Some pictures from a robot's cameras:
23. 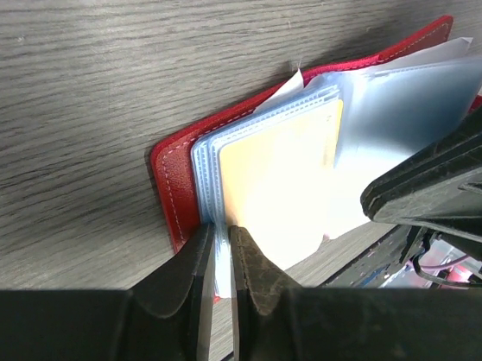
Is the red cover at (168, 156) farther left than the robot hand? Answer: Yes
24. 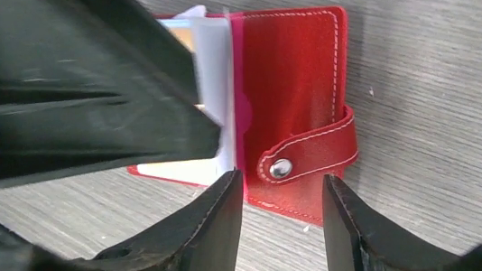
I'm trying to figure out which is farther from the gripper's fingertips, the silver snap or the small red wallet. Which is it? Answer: The small red wallet
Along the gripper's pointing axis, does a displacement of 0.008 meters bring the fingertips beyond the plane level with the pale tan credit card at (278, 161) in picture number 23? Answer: No
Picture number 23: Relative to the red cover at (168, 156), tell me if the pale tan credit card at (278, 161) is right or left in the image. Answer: Right
